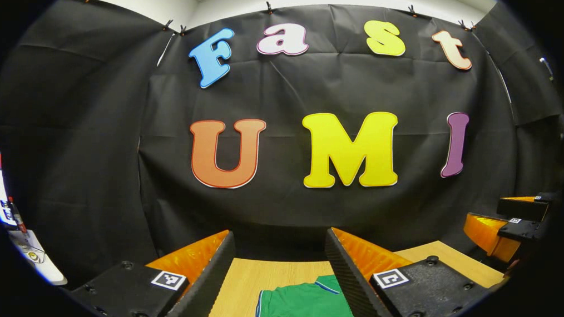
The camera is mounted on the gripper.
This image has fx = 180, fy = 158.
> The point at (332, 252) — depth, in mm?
115 millimetres.
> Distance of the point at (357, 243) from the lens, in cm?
10.9 centimetres.
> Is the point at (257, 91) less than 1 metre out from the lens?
Yes.
